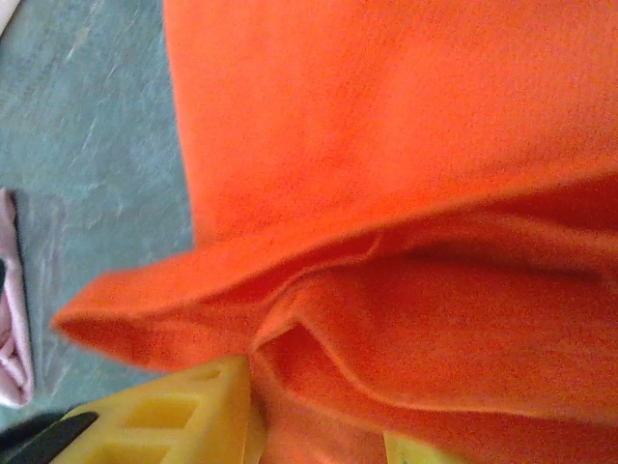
Q: Estimate depth: the spot at <342, 39>.
[A] 5.4 cm
[B] 9.2 cm
[C] 3.1 cm
A: B
Q: From the camera, how far is the spot at <501, 150>?
[A] 3.6 cm
[B] 7.4 cm
A: B
Q: depth of the spot at <350, 169>
[A] 28.0 cm
[B] 9.7 cm
[C] 5.7 cm
[D] 16.5 cm
A: B
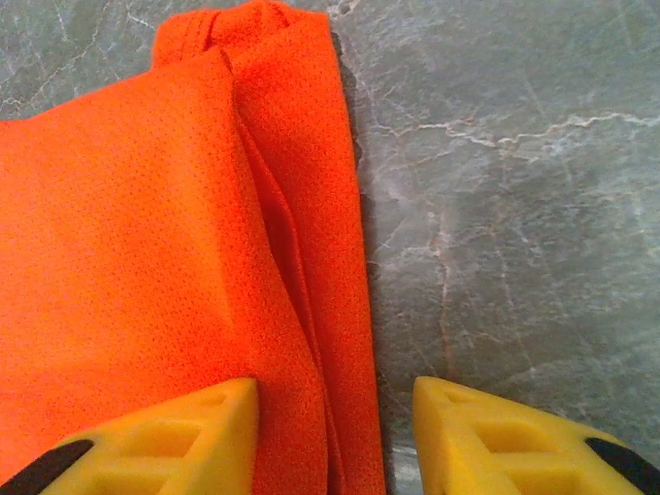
Q: Estimate depth: the spot at <545, 78>.
[A] 5.1 cm
[B] 8.1 cm
[C] 3.2 cm
A: B
Q: From the camera, how far is the spot at <448, 43>?
[A] 5.5 cm
[B] 8.8 cm
A: B
Q: depth of the spot at <125, 127>
[A] 9.0 cm
[B] 4.5 cm
A: A
